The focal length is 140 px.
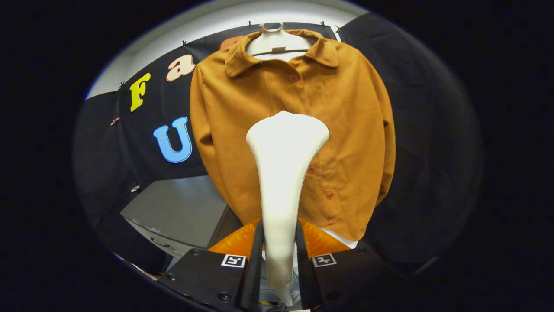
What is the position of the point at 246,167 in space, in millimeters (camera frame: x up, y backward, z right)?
(-13, -280, -68)

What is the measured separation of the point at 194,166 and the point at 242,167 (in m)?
0.786

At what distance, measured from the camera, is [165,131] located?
0.731 meters

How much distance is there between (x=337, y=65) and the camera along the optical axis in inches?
7.73

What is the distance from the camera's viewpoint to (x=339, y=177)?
0.918 ft

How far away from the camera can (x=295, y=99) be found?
0.768 feet

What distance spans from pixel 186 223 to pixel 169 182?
0.362 metres

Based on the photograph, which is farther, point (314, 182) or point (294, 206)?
point (314, 182)

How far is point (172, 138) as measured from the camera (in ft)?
2.505

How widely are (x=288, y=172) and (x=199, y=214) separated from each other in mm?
284

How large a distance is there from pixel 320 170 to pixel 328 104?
0.151 metres

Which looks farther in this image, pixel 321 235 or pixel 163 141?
pixel 163 141

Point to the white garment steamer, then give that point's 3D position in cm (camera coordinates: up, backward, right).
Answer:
[283,173], at (-1.2, -12.4, 0.3)

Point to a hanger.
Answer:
(273,41)

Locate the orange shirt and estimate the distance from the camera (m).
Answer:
(346, 130), 0.249 m

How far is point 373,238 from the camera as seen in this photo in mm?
673

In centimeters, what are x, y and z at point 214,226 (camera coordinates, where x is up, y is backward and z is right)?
(-14.8, -23.4, -13.2)

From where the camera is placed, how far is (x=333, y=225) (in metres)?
0.313

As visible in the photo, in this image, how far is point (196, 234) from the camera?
210 mm
